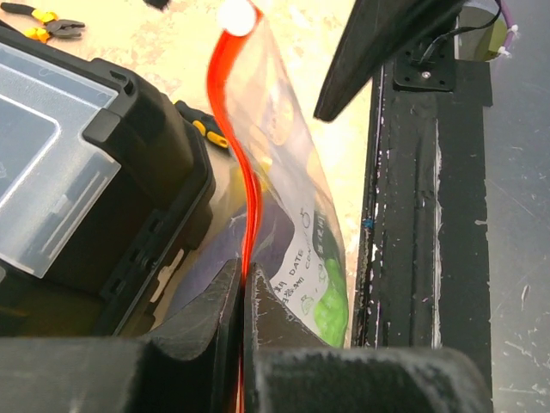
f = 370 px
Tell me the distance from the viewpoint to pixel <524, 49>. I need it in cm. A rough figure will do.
46 cm

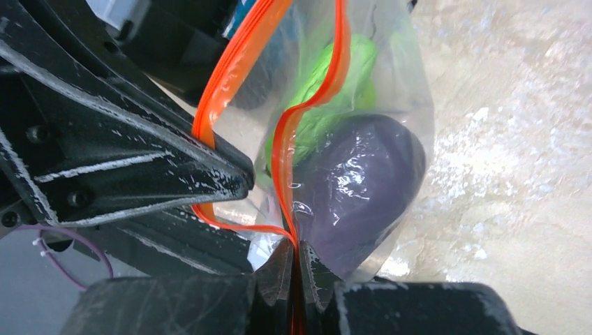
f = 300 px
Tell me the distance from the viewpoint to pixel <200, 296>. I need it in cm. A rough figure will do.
3 cm

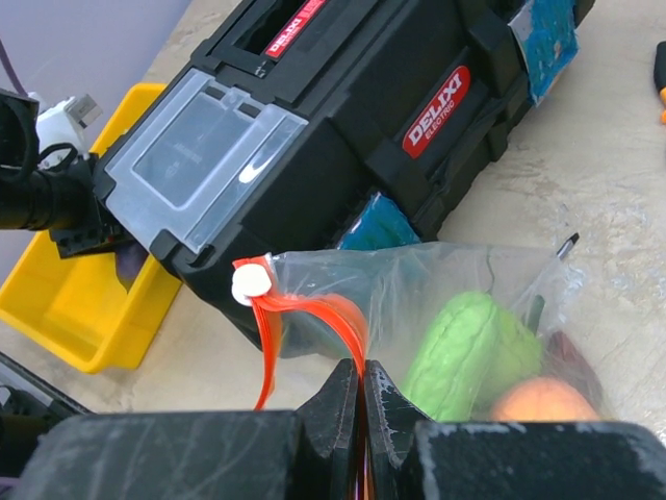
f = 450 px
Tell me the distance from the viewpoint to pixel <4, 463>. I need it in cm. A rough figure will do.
47 cm

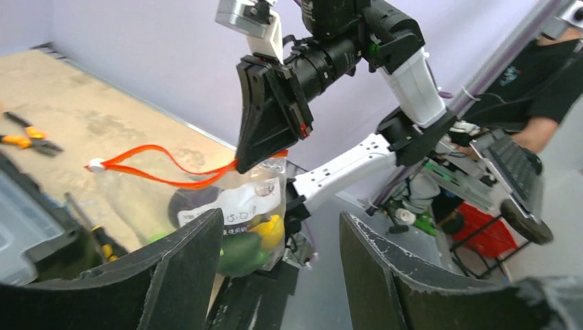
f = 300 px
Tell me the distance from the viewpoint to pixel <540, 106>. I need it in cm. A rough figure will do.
108 cm

